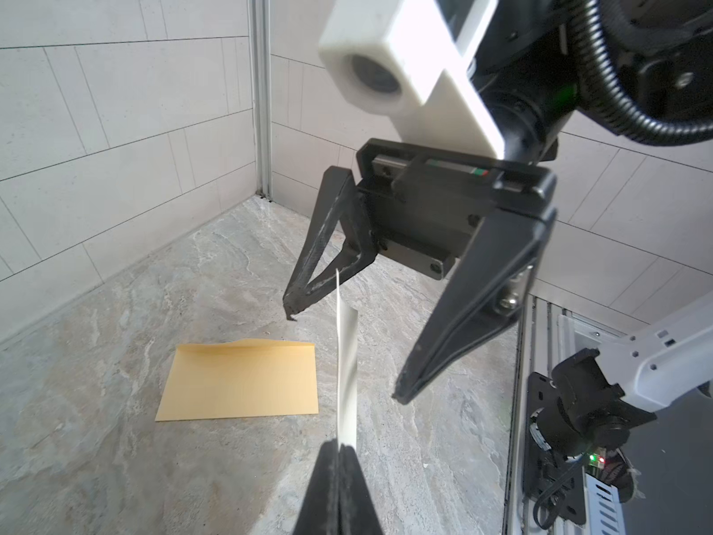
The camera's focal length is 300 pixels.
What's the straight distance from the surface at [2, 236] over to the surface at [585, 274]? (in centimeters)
That's roughly 100.0 cm.
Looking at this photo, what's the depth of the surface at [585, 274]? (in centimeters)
Depth: 64.3 cm.
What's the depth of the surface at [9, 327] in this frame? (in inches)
Its depth is about 16.6 in.
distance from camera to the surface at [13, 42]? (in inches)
That's 13.6 in.
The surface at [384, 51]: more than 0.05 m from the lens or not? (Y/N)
Y.
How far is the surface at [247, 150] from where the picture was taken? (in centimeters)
I'd estimate 76.1 cm.
